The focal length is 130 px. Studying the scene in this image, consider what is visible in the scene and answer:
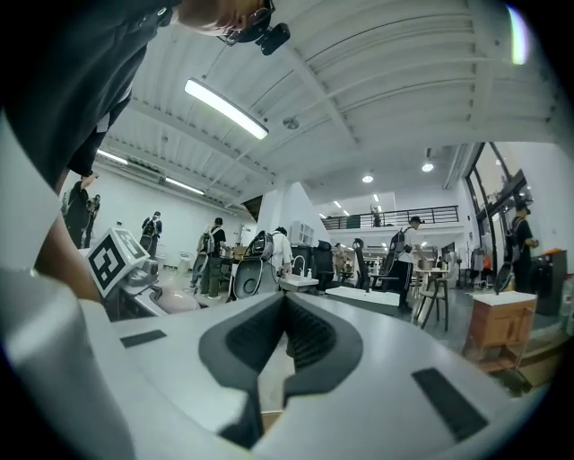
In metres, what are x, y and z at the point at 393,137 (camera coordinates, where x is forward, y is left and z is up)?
(1.356, -1.424, 1.230)

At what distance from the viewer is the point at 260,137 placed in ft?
5.35

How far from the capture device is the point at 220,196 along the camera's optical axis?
15.188 feet

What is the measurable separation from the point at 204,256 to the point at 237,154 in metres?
2.13

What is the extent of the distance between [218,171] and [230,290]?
283.5cm

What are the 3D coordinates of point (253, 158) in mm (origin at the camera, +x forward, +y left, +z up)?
(2563, 713, 1420)

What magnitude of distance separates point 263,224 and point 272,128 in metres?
2.05

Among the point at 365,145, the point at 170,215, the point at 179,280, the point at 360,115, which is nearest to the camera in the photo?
the point at 360,115

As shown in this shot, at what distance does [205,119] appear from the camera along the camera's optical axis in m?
1.60

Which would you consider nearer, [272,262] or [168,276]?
[272,262]

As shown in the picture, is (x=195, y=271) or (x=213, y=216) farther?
(x=213, y=216)

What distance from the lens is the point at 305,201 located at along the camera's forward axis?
467.6cm

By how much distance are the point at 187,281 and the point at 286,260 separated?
3070 millimetres

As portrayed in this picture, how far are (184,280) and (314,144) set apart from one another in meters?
4.31

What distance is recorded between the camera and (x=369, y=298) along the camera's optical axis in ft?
3.48

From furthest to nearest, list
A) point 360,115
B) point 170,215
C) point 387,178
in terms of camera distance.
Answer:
1. point 387,178
2. point 170,215
3. point 360,115

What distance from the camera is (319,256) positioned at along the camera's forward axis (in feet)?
7.28

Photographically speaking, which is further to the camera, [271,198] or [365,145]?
[271,198]

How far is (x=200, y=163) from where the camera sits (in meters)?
2.78

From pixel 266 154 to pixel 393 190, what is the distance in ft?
20.98

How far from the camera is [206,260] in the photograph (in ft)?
7.88

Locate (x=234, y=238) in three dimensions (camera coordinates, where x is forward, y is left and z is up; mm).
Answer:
(5531, 2277, -455)

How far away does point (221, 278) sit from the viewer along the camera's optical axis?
2.93 m
